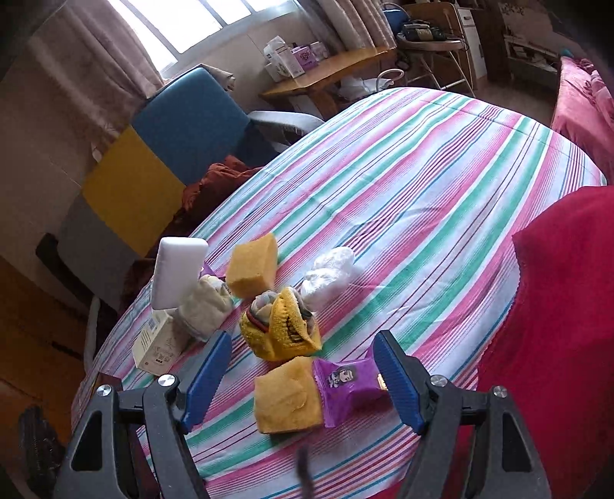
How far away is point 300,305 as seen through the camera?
20.3cm

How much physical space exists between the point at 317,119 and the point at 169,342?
0.595 m

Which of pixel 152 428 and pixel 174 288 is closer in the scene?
pixel 152 428

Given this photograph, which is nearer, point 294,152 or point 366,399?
point 366,399

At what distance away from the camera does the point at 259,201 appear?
0.393 m

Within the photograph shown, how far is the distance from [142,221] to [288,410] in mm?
985

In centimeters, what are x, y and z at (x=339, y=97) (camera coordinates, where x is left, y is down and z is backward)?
(-15.9, -71.4, -79.1)

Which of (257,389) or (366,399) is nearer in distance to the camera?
(366,399)

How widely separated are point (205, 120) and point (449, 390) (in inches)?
39.94

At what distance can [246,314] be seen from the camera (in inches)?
8.23

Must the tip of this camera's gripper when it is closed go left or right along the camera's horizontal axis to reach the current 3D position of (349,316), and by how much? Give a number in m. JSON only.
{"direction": "right", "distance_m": 0.043}

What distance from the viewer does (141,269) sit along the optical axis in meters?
0.656

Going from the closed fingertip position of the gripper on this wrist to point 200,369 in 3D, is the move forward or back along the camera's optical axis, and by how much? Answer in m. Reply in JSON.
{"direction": "back", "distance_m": 0.049}

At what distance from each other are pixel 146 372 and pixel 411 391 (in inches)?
16.43

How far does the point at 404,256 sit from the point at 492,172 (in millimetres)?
171

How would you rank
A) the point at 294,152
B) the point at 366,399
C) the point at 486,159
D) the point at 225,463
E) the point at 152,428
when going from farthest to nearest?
the point at 294,152 → the point at 486,159 → the point at 225,463 → the point at 366,399 → the point at 152,428

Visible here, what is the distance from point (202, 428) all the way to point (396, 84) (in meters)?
1.229

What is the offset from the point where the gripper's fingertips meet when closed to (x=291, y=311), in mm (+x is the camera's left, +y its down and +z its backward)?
(10, 0, -69)

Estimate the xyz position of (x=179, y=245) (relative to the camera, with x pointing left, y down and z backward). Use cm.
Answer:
(13.0, -2.4, -22.6)

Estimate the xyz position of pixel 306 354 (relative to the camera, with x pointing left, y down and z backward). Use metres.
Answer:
(-0.004, 0.076, -0.197)

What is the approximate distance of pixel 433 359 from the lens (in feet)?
0.503

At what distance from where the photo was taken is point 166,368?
0.284 m

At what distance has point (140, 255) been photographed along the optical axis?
2.896 feet

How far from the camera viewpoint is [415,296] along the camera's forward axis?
189 millimetres

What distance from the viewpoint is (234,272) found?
0.896 ft

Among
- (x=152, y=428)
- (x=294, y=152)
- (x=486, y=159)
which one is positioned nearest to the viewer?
(x=152, y=428)

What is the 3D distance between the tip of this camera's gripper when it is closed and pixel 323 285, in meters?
0.075
